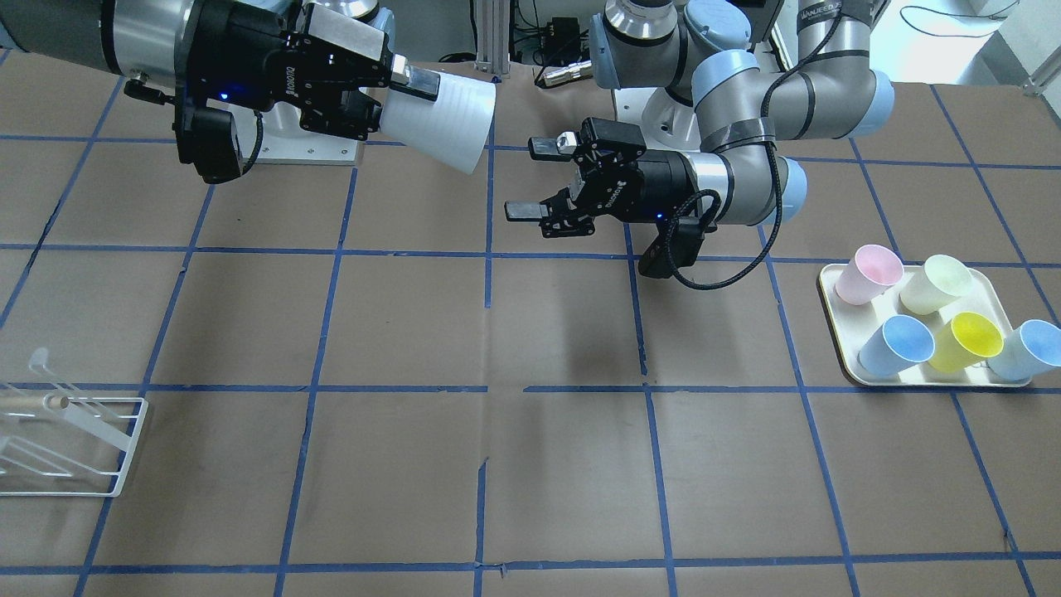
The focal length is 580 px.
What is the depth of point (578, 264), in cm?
96.8
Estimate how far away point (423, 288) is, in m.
0.935
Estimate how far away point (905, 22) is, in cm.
263.0
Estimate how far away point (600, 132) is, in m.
0.509
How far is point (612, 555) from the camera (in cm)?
74.7
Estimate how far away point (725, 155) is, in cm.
61.1
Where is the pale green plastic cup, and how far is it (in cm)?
(942, 279), 92.4 cm
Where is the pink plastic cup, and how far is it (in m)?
(873, 269), 0.938 m
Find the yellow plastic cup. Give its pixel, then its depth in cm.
(967, 339), 88.2 cm
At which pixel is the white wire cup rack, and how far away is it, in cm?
(118, 420), 79.7 cm
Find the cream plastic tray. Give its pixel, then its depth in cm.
(884, 341), 84.7 cm
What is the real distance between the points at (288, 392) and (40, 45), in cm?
53.2
